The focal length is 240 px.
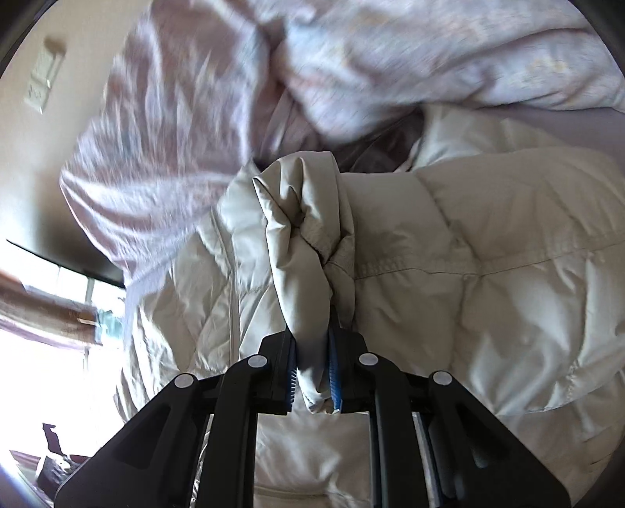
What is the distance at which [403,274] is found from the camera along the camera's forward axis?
0.459ft

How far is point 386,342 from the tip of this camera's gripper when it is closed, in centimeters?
4.7

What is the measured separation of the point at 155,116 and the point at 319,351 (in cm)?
28.1

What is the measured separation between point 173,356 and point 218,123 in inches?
10.11

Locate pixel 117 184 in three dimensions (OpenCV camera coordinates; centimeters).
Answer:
(-27.8, -9.9, 24.9)

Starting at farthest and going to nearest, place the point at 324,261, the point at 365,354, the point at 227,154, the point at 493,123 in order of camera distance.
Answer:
the point at 227,154 → the point at 493,123 → the point at 324,261 → the point at 365,354

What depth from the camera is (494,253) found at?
12.4 cm

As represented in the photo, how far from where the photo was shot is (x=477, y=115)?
148 mm

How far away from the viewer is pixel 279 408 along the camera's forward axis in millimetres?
61

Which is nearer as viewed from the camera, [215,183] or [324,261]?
[324,261]

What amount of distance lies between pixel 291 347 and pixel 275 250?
0.04 metres

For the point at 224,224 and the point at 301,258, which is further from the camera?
the point at 224,224

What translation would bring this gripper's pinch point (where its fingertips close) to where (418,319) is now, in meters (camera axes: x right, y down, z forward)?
(0.063, 0.003, 0.003)

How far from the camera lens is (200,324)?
232 millimetres

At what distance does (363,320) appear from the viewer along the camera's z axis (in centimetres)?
14.1

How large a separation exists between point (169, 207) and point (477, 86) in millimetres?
382

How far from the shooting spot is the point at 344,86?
0.18 m

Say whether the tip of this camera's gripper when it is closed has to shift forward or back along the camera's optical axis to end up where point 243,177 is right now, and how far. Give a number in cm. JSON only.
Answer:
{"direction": "forward", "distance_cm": 11.0}

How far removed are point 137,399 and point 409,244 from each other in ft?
1.50

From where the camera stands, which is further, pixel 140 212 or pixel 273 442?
pixel 140 212

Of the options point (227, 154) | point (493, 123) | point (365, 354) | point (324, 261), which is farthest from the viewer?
point (227, 154)

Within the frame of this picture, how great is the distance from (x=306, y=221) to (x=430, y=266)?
0.09m

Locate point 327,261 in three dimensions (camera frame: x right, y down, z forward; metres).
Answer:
(0.007, 0.003, 0.106)

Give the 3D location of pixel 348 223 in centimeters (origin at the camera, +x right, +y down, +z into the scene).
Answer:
(1.8, -1.4, 11.6)

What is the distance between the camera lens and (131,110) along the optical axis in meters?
0.19

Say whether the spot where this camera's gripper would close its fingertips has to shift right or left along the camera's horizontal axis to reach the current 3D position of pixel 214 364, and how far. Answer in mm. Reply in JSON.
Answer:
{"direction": "left", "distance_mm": 96}

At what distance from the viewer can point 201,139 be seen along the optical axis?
0.728 feet
